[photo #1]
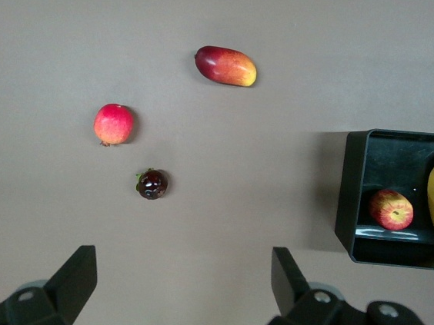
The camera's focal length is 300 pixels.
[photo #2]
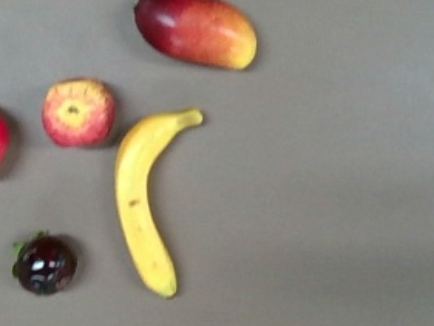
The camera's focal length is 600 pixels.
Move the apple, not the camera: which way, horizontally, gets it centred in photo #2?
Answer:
right
